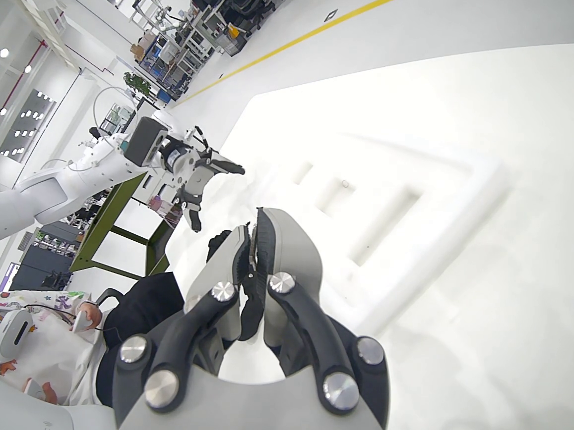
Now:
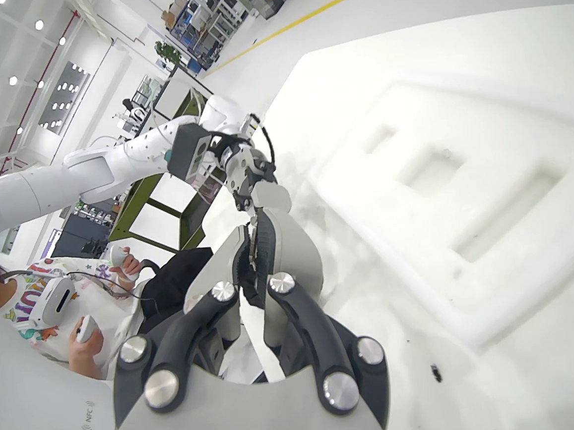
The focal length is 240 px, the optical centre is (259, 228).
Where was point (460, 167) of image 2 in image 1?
[354, 192]
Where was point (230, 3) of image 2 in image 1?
[198, 40]
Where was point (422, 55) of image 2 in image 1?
[339, 102]
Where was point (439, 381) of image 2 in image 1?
hidden
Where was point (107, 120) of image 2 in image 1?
[73, 148]
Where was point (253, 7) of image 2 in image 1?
[218, 44]
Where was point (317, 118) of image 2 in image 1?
[263, 152]
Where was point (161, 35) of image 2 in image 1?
[131, 66]
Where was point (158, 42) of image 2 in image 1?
[126, 73]
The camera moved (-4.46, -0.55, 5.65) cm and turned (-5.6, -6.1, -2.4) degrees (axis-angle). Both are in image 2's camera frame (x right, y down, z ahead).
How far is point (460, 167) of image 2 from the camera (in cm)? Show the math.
Same point in image 1: (354, 192)
Lens distortion: too large to triangulate
Depth by eye ≈ 22.3 cm
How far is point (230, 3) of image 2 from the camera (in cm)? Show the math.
Same point in image 1: (198, 40)
Lens distortion: too large to triangulate
Depth by eye ≈ 426.4 cm
